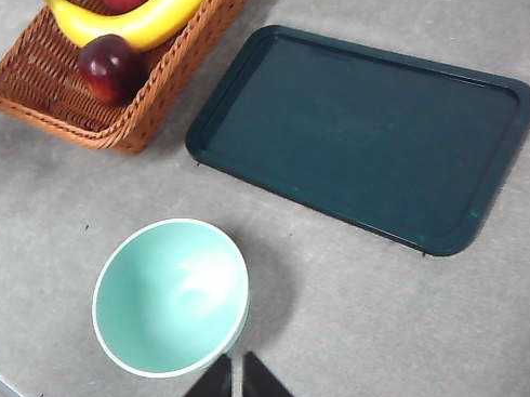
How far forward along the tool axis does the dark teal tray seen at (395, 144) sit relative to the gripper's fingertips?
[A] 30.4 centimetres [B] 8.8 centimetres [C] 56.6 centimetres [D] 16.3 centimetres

A

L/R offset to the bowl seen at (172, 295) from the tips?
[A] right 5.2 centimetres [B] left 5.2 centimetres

B

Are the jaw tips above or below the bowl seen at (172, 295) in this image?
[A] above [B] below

B

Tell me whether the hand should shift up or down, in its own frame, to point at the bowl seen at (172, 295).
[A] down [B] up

A

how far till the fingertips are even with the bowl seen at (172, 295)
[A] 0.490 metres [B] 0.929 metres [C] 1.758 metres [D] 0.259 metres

D

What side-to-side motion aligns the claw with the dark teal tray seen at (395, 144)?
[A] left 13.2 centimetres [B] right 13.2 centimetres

B

